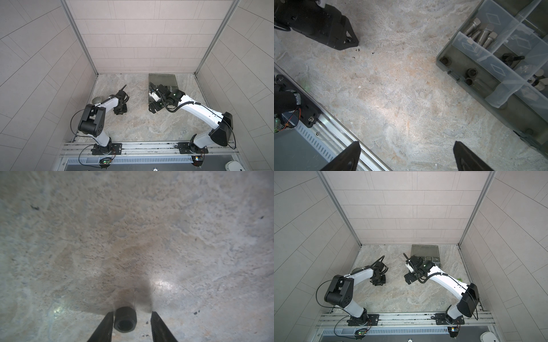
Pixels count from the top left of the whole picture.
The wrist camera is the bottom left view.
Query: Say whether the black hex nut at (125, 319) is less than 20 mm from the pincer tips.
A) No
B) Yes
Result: B)
